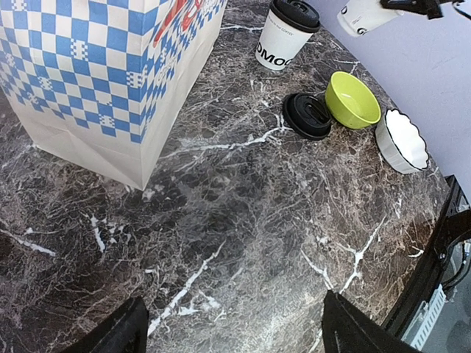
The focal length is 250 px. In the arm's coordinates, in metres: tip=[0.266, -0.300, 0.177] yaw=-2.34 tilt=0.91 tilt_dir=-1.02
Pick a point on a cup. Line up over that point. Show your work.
Cup: at (291, 22)
Going straight down, the gripper lands at: (184, 299)
Error right in the picture: about 0.109 m
Error up in the picture: about 0.349 m
Picture right, in the arm's axes = (cos(yaw), sin(yaw)) = (cos(-2.34), sin(-2.34)) = (-0.696, -0.718)
Picture up, in the arm's axes = (-sin(yaw), cos(yaw)) = (0.718, -0.696)
Move = error right * picture right + error up * picture up = 0.109 * (-0.696, -0.718) + 0.349 * (0.718, -0.696) = (0.175, -0.321) m
New position = tip + move = (0.266, -0.300) + (0.175, -0.321) = (0.441, -0.621) m
Length of the move = sqrt(0.175^2 + (-0.321)^2) = 0.366 m
Lined up to begin with (within 0.02 m)? 0.366 >= 0.02, so no
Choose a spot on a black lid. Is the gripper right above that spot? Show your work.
Black lid: at (306, 113)
Going straight down, the gripper lands at: (184, 299)
Error right in the picture: about 0.164 m
Error up in the picture: about 0.255 m
Picture right, in the arm's axes = (cos(yaw), sin(yaw)) = (cos(-2.34), sin(-2.34)) = (-0.696, -0.718)
Picture up, in the arm's axes = (-sin(yaw), cos(yaw)) = (0.718, -0.696)
Move = error right * picture right + error up * picture up = 0.164 * (-0.696, -0.718) + 0.255 * (0.718, -0.696) = (0.069, -0.295) m
New position = tip + move = (0.266, -0.300) + (0.069, -0.295) = (0.335, -0.595) m
Length of the move = sqrt(0.069^2 + (-0.295)^2) = 0.303 m
Lined up (within 0.02 m)? 0.303 >= 0.02, so no
